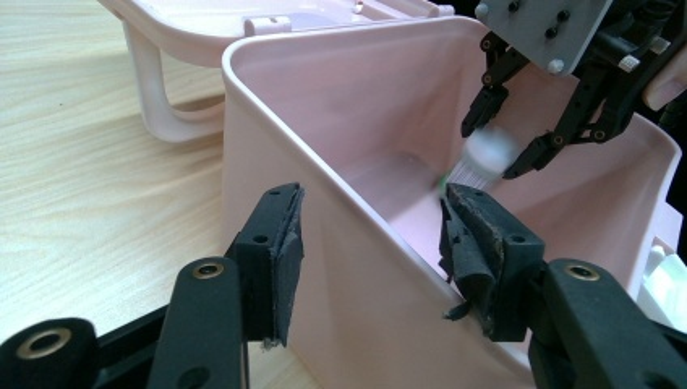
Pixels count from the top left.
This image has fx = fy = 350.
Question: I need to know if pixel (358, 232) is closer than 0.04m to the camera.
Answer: no

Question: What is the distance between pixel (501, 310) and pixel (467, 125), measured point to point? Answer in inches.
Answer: 8.3in

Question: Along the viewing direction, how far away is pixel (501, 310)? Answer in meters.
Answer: 0.072m

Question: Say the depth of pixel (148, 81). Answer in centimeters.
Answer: 21.6cm

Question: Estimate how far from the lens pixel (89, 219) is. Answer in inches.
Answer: 8.0in

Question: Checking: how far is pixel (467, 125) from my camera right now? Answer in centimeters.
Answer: 26.1cm

